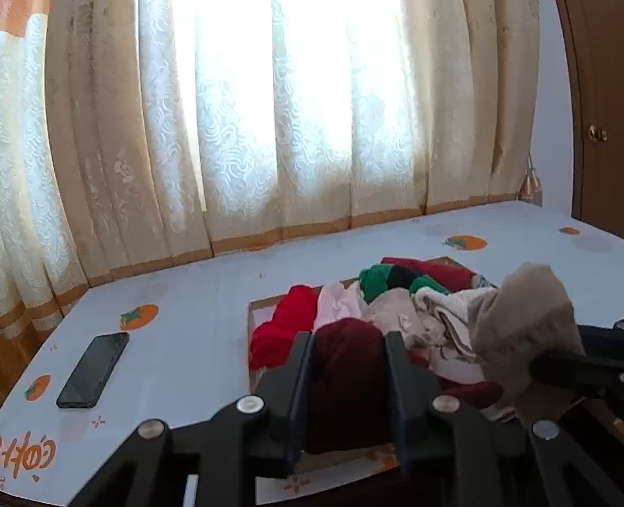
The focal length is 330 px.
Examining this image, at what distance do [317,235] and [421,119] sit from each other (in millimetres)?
374

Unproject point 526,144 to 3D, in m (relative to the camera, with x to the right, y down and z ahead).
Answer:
(0.590, -0.313, 0.752)

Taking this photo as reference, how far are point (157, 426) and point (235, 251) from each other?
691 millimetres

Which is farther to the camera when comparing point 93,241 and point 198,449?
point 93,241

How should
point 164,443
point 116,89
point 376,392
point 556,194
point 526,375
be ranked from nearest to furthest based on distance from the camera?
1. point 164,443
2. point 376,392
3. point 526,375
4. point 116,89
5. point 556,194

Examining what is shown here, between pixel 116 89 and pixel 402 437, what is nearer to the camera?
pixel 402 437

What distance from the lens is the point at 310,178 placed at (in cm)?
70.8

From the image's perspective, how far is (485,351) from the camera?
134 mm

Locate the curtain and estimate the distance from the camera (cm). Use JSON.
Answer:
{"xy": [272, 67], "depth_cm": 59.0}

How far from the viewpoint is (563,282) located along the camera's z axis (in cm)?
39.6

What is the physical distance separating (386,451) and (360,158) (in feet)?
1.98

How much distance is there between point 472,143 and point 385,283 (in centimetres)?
54.2

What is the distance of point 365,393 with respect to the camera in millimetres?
103

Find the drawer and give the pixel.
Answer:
[264,308]

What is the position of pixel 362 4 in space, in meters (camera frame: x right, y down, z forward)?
(0.092, -0.545, 0.571)

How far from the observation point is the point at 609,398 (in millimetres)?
95

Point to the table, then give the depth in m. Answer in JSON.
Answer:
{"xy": [185, 300], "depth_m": 0.559}

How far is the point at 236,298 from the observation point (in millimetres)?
539

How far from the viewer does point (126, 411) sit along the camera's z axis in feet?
1.02

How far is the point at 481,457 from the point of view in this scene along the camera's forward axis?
2.23 inches
